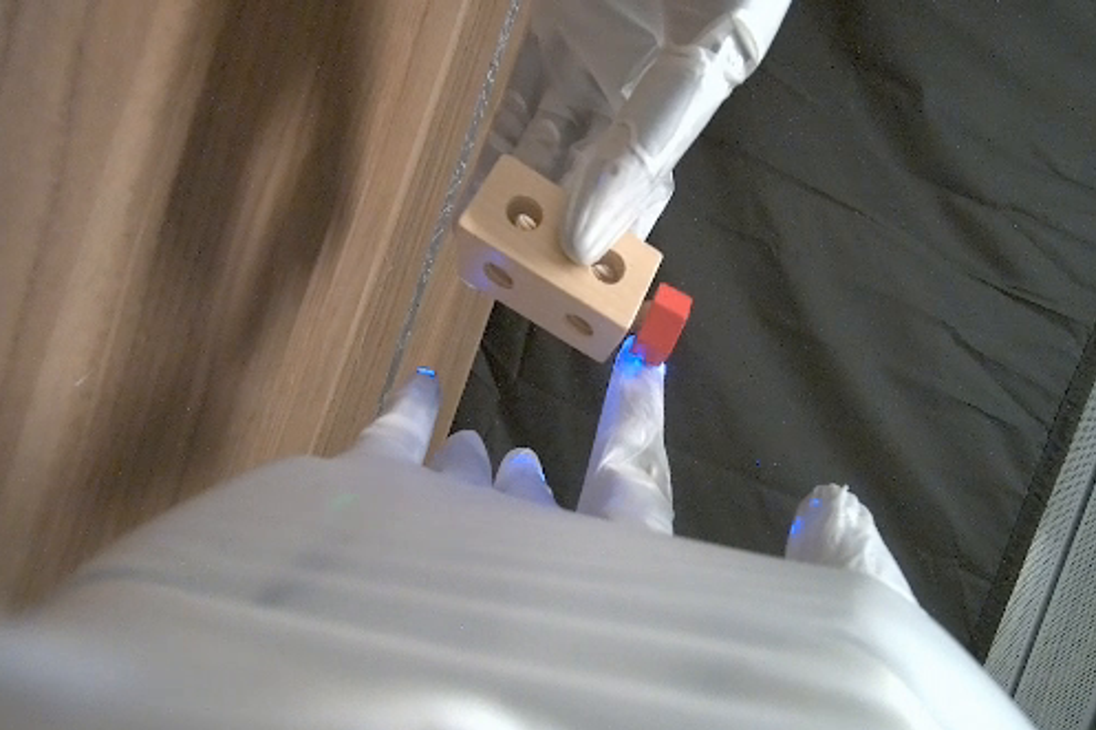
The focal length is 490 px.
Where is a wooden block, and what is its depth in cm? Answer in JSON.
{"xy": [550, 250], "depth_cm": 15.1}
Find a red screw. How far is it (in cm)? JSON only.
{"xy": [662, 320], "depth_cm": 14.3}
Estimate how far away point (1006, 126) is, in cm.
67.4
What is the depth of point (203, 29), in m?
0.16
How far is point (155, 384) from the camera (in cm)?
19.2
